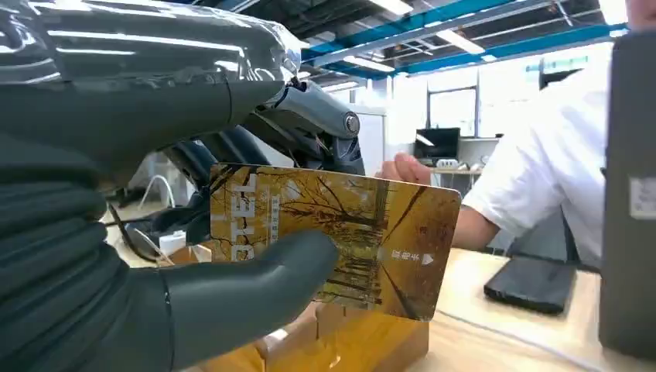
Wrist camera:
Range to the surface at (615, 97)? 226 millimetres
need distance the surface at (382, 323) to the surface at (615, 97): 226 millimetres
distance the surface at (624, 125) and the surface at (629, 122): 3 millimetres
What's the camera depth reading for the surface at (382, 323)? 238 millimetres
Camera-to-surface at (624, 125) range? 227 millimetres
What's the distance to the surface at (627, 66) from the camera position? 219 millimetres
